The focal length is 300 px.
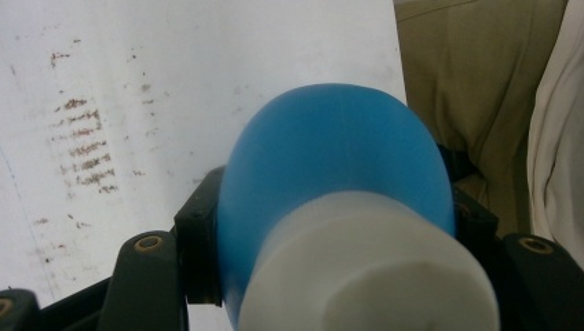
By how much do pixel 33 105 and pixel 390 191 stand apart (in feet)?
0.854

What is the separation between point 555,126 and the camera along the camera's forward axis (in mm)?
286

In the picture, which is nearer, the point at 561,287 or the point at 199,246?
the point at 561,287

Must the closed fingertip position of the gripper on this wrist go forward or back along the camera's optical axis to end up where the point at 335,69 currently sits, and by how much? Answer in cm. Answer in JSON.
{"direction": "forward", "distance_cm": 10.3}

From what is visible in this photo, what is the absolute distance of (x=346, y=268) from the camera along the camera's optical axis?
2.17 inches

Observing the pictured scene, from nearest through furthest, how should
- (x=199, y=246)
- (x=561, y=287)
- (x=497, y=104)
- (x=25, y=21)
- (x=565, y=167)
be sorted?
(x=561, y=287), (x=199, y=246), (x=25, y=21), (x=565, y=167), (x=497, y=104)

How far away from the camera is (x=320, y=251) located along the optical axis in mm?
59

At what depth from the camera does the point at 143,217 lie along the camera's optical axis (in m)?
0.230

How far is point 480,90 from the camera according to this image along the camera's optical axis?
0.318 metres

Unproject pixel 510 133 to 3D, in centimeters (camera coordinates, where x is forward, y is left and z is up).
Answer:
(32.3, -23.8, 3.6)

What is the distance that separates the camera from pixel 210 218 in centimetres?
9.0

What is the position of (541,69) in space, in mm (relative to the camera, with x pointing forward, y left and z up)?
(294, -247, 95)

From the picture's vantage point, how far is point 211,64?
8.44 inches

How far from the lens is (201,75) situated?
0.706 feet

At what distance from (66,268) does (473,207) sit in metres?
0.284

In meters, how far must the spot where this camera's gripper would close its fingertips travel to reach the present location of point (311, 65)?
0.130

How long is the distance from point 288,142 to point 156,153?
16.8cm

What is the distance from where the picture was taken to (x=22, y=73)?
0.214m

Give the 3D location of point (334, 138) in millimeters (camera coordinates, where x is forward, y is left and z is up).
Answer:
(88, -12, 8)

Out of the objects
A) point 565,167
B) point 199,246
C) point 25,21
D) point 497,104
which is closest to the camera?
point 199,246

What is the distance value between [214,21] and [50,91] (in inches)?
5.14

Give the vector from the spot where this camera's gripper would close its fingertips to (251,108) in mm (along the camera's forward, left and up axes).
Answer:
(105, 39, 50)

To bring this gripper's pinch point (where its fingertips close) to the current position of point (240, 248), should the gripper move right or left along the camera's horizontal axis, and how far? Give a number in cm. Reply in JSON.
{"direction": "left", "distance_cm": 2.4}

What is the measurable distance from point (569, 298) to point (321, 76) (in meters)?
0.183

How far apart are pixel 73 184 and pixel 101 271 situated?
72 millimetres

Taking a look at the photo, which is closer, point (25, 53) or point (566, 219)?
point (25, 53)

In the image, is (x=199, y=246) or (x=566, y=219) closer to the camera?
(x=199, y=246)
